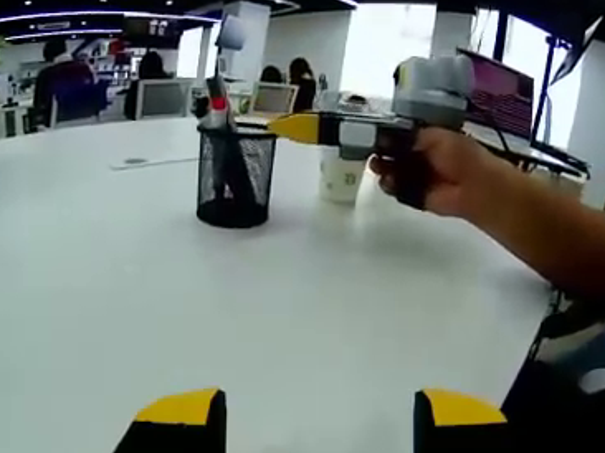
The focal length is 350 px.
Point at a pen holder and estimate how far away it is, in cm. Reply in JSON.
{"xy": [235, 161], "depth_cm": 33.0}
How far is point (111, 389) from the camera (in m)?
0.152
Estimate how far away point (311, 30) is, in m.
5.529
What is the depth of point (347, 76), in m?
5.357
